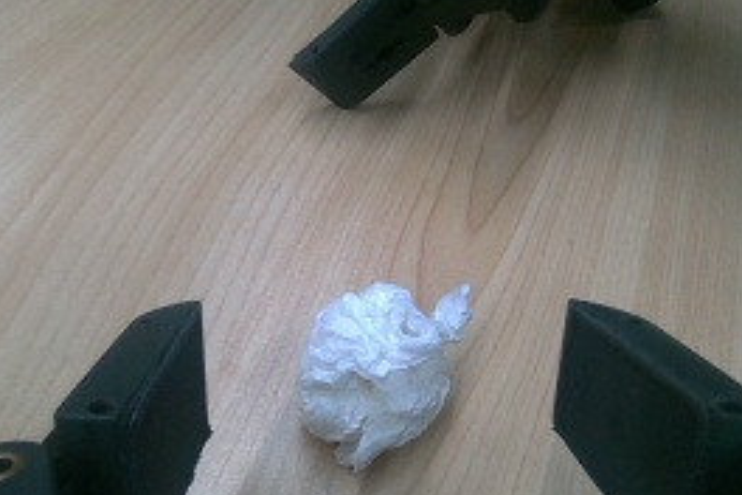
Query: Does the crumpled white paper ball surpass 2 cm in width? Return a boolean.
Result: True
